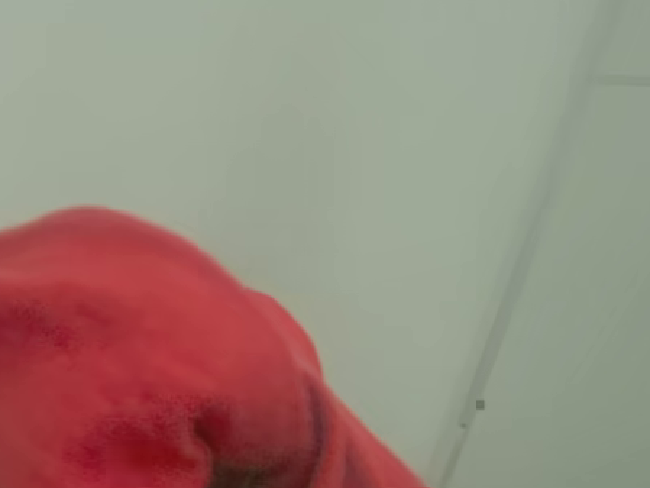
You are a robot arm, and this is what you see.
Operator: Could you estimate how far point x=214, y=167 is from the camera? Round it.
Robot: 27 in
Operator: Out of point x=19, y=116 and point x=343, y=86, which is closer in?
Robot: point x=19, y=116
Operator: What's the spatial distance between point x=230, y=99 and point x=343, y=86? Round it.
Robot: 6 in
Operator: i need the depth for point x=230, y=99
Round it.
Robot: 26 in
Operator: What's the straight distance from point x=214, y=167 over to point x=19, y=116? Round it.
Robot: 8 in
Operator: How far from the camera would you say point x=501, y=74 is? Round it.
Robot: 37 in
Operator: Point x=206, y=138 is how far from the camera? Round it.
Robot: 26 in
